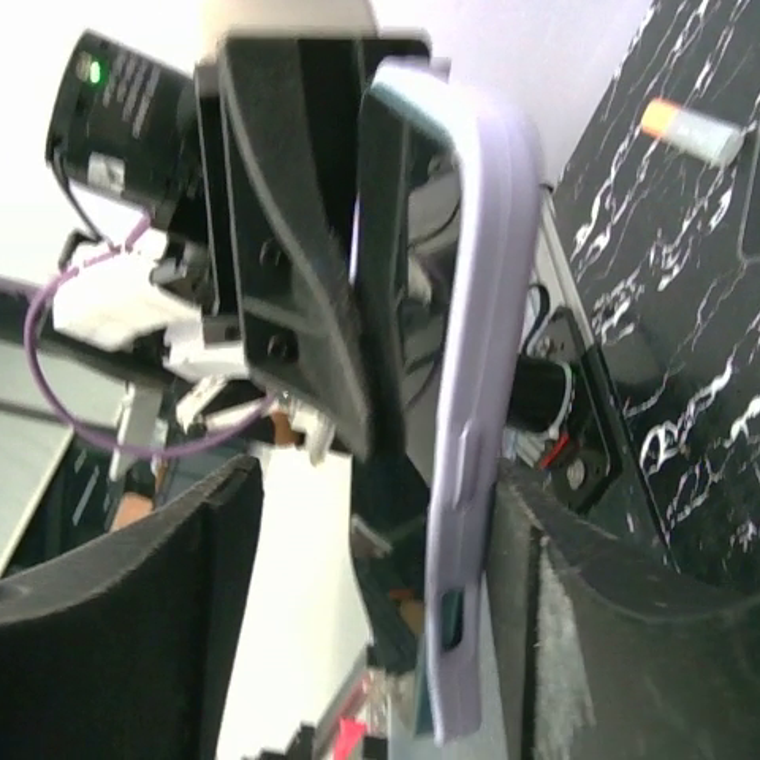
Side offset from my fingertips to the lilac phone case seen at (x=483, y=323)? Use inches.
=> About 0.8 inches right, I think.
How far is the lilac phone case seen at (x=483, y=323) from me, looking through this camera? Use inches.
=> Roughly 4.3 inches.
Sideways move to line up with the small tube seen at (x=706, y=138), please. Use inches.
=> Best guess: 8.1 inches right.
Along the approach direction, how far is the small tube seen at (x=706, y=138) past the fingertips? Use inches.
=> About 12.4 inches.
